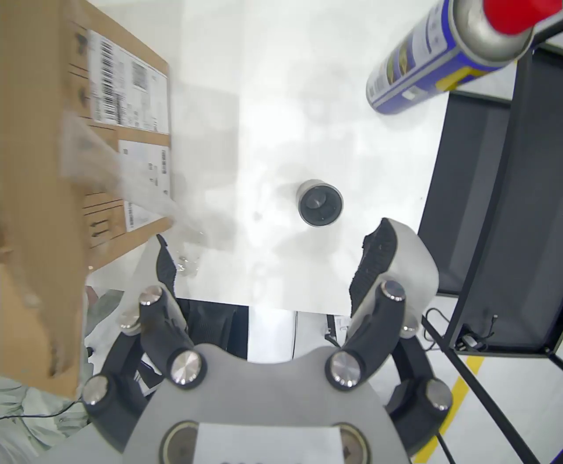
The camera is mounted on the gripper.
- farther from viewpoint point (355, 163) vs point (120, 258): point (120, 258)
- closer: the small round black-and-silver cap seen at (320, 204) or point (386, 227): point (386, 227)
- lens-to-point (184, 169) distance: 317 mm
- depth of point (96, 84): 176 mm
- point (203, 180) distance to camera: 319 mm
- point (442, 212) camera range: 817 mm
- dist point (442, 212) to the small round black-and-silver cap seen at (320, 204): 853 mm
